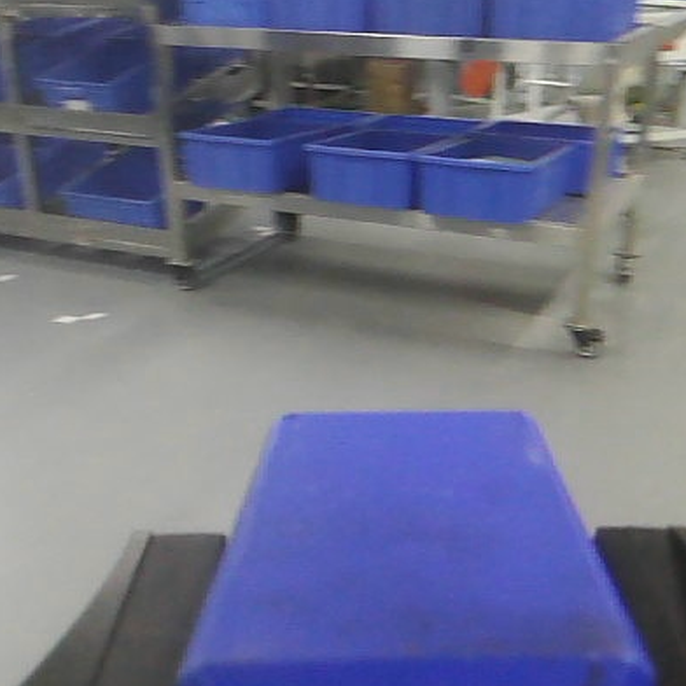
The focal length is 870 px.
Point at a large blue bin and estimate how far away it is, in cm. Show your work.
Position in the image: (417, 636)
Edge pixels: (205, 607), (622, 607)
Span in pixels = 622 - 205 = 417 px
Physical span ≈ 4.5 cm
Distance from the camera = focal length · physical span / span in pixels = 870 · 4.5 / 417 = 9.4 cm
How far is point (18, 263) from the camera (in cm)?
321.1
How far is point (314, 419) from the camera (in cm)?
14.7
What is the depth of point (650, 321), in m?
2.726
